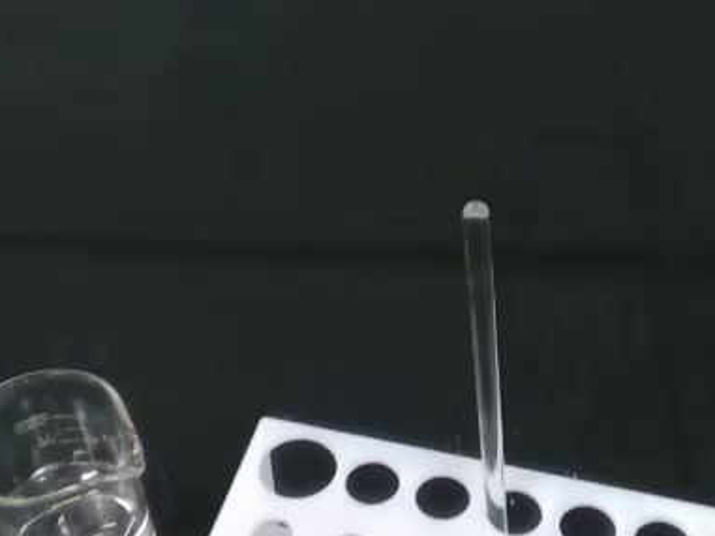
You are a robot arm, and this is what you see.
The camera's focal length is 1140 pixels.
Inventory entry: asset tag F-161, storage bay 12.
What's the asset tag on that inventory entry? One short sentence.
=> The asset tag is F-161.
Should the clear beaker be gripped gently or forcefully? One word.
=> Gently
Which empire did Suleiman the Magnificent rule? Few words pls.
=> The Ottoman Empire
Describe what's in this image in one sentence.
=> A clear glass rod stands in a white rack with round holes, with a clear glass beaker at the lower left, all against a dark background.
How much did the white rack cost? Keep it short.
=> Can't tell from a photo.
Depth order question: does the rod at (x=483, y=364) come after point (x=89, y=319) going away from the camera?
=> no
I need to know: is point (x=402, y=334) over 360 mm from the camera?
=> yes
